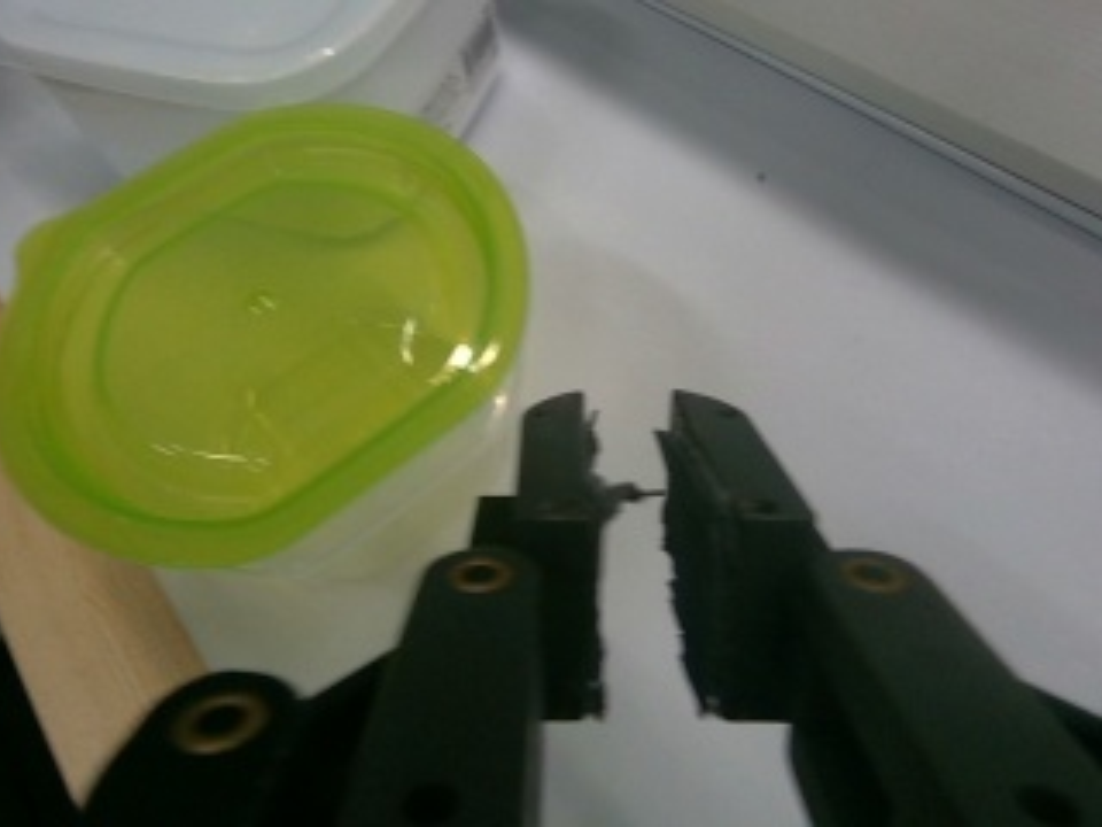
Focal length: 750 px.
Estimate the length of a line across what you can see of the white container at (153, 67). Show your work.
Actual size ~ 13.1 cm
Edge pixels: (49, 86), (490, 86)
Size in the image = 490 - 49 = 441 px
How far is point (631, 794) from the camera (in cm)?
15.1
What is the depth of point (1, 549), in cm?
21.5
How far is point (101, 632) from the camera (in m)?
0.196
